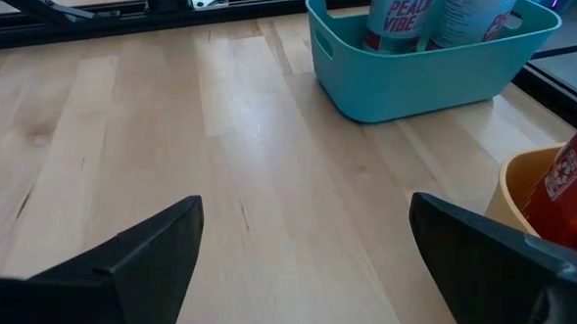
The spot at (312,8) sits 31.5 centimetres from the camera.
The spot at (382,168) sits 26.6 centimetres from the camera.
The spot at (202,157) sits 27.4 centimetres from the camera.
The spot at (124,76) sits 36.3 centimetres from the camera.
